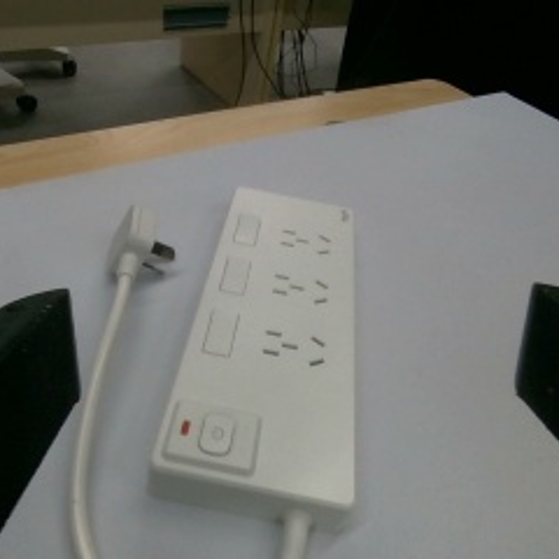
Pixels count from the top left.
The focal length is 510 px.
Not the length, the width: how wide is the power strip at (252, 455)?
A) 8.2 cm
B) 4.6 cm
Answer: A)
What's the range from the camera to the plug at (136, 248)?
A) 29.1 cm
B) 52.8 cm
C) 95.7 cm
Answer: A)
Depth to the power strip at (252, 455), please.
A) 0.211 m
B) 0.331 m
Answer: A)
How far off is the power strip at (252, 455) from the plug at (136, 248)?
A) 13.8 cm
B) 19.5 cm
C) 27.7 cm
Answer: A)
